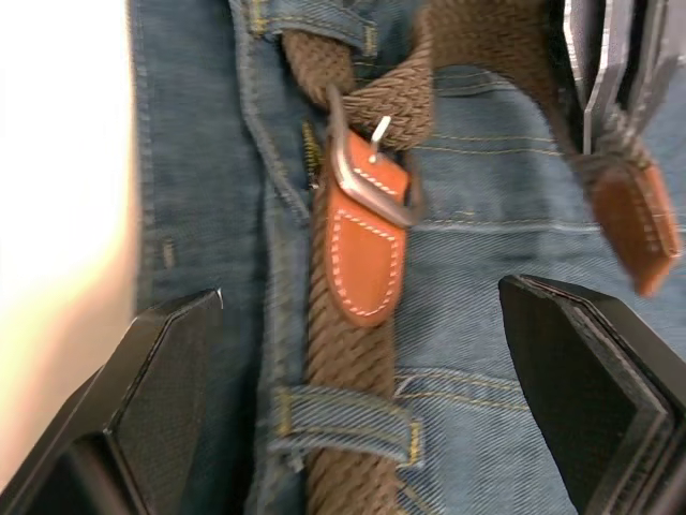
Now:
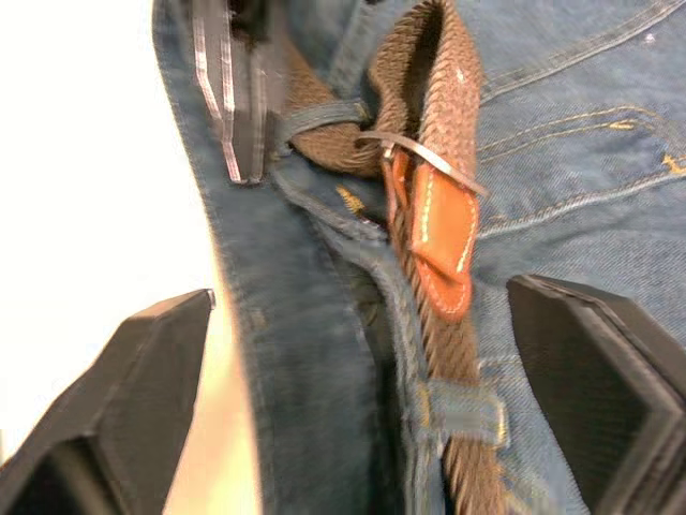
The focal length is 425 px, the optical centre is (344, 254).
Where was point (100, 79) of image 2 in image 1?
out of view
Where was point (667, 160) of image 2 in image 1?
hidden
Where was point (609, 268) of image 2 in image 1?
hidden
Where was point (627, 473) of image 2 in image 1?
on the gripper
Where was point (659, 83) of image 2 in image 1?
hidden
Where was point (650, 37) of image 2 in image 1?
hidden
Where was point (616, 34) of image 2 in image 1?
hidden
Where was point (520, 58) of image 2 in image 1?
hidden
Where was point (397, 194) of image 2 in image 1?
moved
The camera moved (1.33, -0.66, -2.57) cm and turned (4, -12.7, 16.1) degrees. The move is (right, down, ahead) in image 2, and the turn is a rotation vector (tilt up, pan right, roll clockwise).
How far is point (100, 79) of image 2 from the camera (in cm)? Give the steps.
In image 1: out of view, so can't triangulate
Depth: about 22.7 cm
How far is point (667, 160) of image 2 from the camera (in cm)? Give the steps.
In image 1: hidden, so can't triangulate
Depth: about 19.2 cm
